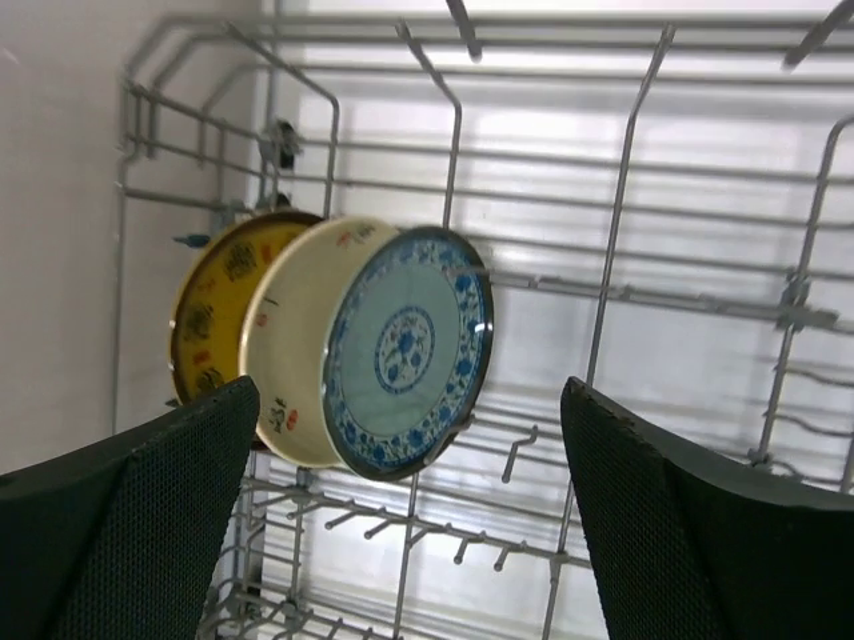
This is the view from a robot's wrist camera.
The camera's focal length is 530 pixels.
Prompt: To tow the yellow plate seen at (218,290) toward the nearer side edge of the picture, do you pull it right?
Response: no

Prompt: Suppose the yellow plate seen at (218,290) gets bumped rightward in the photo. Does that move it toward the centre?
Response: yes

